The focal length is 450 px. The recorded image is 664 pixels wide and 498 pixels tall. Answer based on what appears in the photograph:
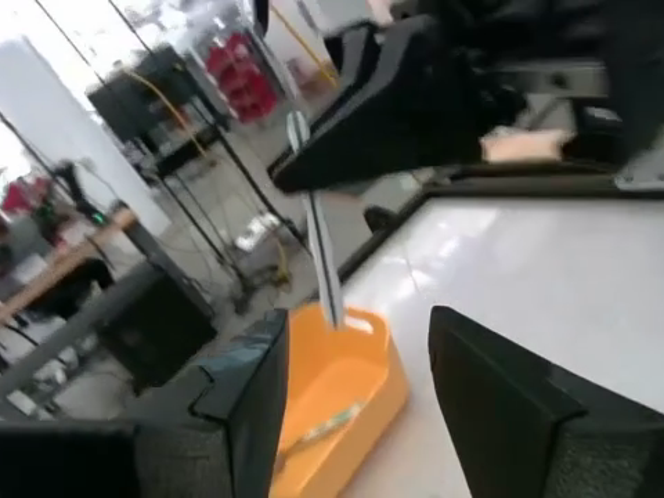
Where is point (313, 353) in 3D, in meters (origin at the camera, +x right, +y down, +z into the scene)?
(-0.021, 0.116, 0.499)

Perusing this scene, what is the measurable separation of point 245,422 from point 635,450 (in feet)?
0.159

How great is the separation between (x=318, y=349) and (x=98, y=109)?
2.431 metres

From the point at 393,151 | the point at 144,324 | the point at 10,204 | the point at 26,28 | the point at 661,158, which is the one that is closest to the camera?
the point at 393,151

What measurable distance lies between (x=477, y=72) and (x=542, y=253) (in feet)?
1.255

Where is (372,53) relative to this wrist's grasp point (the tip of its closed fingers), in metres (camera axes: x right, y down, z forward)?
(0.013, -0.107, 0.090)

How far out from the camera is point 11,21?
3.229 metres

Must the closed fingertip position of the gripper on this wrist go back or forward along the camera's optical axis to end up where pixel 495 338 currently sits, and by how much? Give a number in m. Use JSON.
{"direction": "back", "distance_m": 0.024}

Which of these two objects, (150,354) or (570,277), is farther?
(150,354)

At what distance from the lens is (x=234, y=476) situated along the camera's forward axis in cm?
6.2

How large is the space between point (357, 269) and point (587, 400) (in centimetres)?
60.5

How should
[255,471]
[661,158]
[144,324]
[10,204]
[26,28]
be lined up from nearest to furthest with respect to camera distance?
[255,471]
[661,158]
[144,324]
[10,204]
[26,28]

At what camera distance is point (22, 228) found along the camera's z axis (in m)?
2.757

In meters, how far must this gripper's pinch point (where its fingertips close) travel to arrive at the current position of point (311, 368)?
0.406

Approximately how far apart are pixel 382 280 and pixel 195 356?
7.047 ft

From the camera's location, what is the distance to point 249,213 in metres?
3.526

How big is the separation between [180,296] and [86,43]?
248.2cm

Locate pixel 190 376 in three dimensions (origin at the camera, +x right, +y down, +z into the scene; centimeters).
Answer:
(-2.2, 2.0, 6.8)

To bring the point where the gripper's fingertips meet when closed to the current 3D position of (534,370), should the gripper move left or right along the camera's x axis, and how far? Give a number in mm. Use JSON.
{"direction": "right", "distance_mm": 27}

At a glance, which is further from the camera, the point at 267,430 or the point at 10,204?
the point at 10,204

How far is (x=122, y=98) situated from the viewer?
2.418 meters

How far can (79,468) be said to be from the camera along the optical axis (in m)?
0.035

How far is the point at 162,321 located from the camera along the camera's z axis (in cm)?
238.4

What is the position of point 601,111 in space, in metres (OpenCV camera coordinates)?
(0.077, -0.040, 0.132)

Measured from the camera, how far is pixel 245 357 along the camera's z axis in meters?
0.076

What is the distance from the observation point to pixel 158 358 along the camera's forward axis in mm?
2399

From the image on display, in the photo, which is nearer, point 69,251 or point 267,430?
point 267,430
